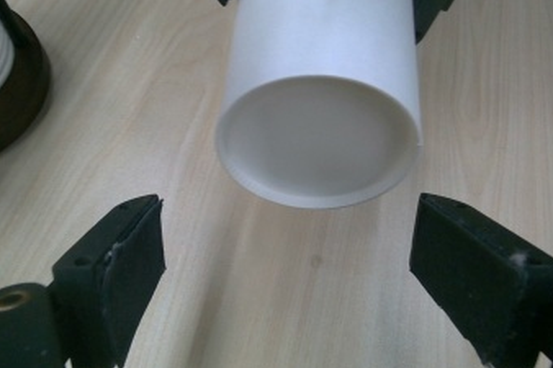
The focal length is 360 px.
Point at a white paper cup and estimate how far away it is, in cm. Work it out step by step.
Pixel: (319, 133)
Edge pixels: (223, 102), (418, 102)
Size in pixels = 418 − 223 = 195 px
True size ≈ 4.8 cm
Distance = focal length × true size / size in pixels = 360 × 4.8 / 195 = 8.9 cm
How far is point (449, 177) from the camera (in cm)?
19.5
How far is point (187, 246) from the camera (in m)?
0.16
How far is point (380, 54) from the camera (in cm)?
8.4
